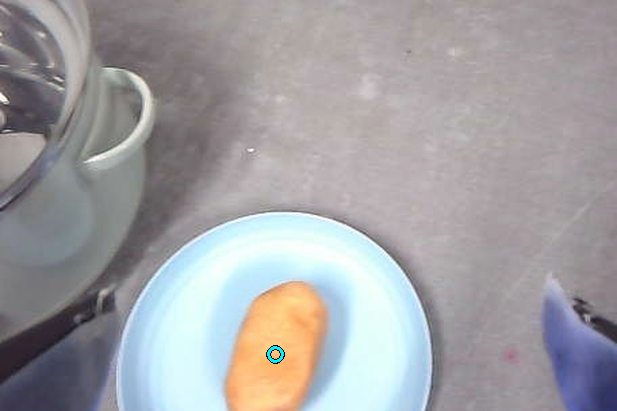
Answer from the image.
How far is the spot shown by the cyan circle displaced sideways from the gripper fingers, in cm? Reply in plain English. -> Close to 3.5 cm to the left.
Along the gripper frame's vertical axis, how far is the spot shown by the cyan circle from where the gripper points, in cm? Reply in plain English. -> Roughly 14.6 cm down.
